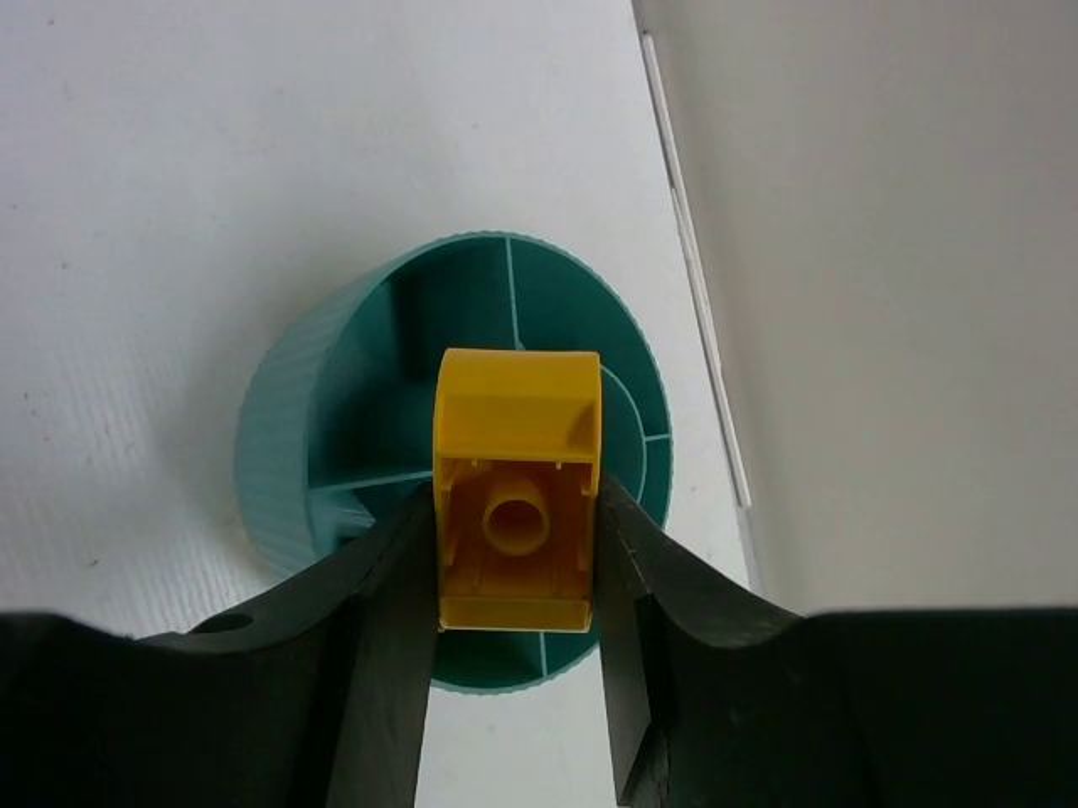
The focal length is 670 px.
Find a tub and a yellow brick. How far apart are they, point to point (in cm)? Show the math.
Tub: at (300, 441), depth ≈ 17.1 cm
Yellow brick: at (516, 441), depth ≈ 12.8 cm
Difference in the image plane ≈ 5.7 cm
Depth difference = 17.1 - 12.8 = 4.3 cm
Distance = sqrt(difference in the image plane^2 + depth difference^2) = sqrt(5.7^2 + 4.3^2) = 7.1 cm
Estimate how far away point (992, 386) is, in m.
0.347
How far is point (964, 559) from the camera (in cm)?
38.2
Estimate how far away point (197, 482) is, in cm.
24.1
